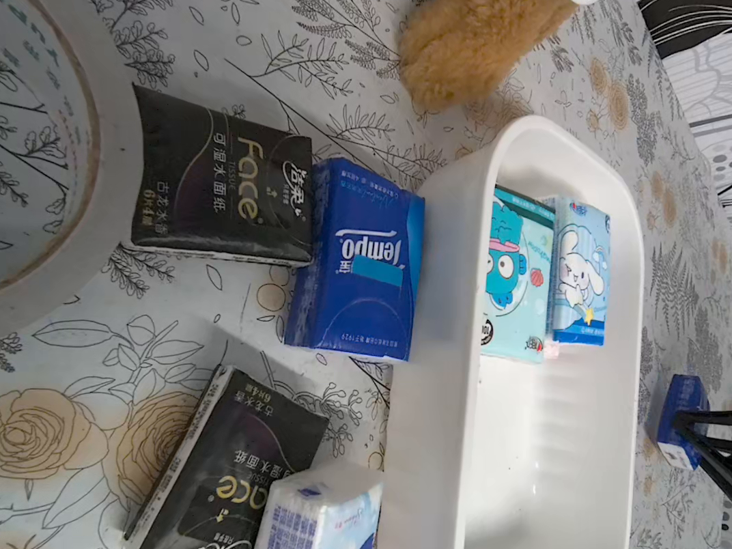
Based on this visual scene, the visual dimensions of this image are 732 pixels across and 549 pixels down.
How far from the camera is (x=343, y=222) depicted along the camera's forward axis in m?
0.189

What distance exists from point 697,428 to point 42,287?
1.675 feet

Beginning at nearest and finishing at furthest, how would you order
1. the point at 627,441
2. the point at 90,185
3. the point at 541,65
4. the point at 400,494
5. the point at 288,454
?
the point at 90,185, the point at 288,454, the point at 400,494, the point at 627,441, the point at 541,65

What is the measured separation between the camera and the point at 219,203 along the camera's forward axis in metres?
0.164

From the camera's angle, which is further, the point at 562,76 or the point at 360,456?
the point at 562,76

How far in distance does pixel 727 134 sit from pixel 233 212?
631 millimetres

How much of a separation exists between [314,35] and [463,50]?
0.072 meters

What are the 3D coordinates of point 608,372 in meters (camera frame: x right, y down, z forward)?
(0.157, 0.059, 0.282)

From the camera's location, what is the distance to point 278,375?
0.200 m

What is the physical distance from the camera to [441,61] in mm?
235

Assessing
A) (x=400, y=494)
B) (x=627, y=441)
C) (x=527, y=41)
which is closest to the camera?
(x=400, y=494)

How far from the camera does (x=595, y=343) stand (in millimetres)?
250

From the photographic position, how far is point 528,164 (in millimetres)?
247

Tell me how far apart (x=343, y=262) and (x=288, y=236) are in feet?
0.077

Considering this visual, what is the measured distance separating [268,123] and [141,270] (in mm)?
78

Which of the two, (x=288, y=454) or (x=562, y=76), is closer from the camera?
(x=288, y=454)

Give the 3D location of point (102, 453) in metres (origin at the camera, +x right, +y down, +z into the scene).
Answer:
(-0.088, 0.057, 0.160)

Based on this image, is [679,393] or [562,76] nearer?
[562,76]

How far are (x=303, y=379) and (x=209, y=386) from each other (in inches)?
1.78

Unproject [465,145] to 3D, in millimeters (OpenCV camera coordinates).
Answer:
(62, -72, 283)

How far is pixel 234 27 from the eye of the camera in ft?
0.652

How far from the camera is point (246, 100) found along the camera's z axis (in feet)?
0.655

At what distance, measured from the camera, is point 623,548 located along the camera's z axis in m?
0.255
